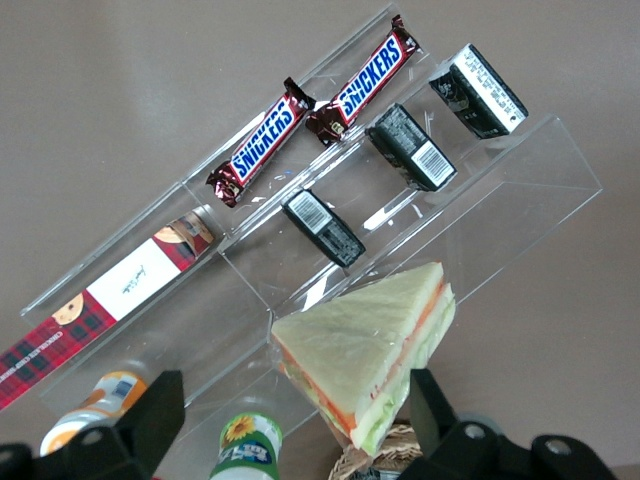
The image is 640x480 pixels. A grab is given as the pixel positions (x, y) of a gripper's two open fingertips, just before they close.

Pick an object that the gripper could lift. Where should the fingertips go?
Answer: [[383, 172], [428, 130]]

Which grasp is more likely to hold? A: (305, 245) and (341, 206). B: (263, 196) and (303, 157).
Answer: A

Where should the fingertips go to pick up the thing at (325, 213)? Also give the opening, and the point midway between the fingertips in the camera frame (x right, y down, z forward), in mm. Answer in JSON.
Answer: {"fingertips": [[300, 245], [343, 202]], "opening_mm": 52, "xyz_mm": [-2, -14, 334]}

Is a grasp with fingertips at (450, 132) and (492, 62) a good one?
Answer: Yes

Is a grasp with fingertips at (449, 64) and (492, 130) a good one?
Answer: No

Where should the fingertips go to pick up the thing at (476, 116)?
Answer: [[447, 127], [499, 70]]

